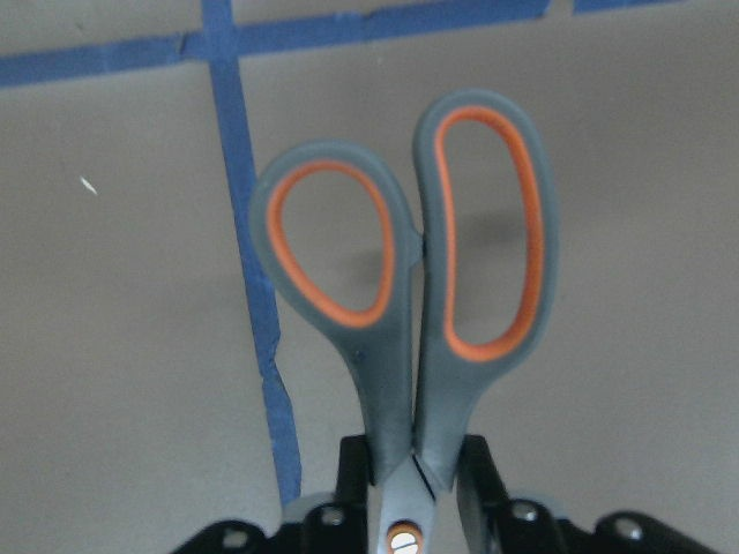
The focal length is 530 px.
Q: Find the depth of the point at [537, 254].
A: 188 millimeters from the camera.
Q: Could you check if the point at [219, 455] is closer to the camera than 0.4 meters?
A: yes
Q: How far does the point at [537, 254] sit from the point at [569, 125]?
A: approx 46 millimeters
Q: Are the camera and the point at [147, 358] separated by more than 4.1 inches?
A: yes
